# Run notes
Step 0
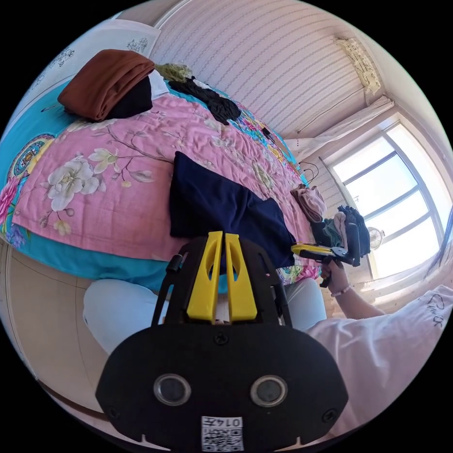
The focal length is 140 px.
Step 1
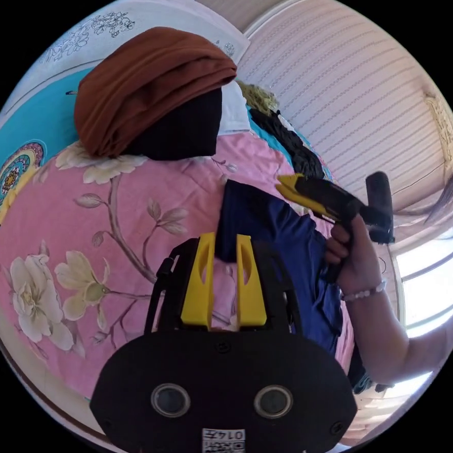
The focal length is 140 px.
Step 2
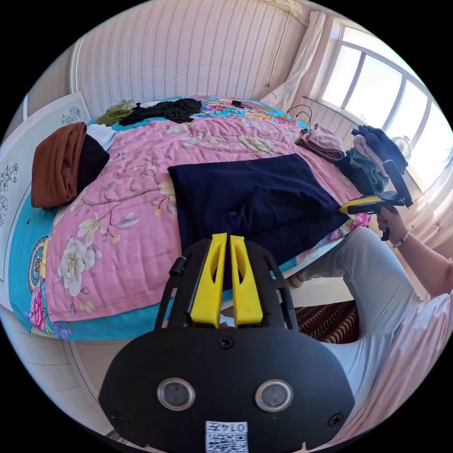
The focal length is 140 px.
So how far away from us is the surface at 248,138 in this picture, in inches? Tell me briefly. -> Roughly 22.0 in from the viewpoint.
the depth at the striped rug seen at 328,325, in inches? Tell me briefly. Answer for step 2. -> 11.0 in.
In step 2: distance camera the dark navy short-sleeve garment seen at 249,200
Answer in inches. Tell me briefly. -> About 11.1 in.
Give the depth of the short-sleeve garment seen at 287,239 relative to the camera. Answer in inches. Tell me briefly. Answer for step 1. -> I'd estimate 12.9 in.
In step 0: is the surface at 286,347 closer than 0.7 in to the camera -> No.
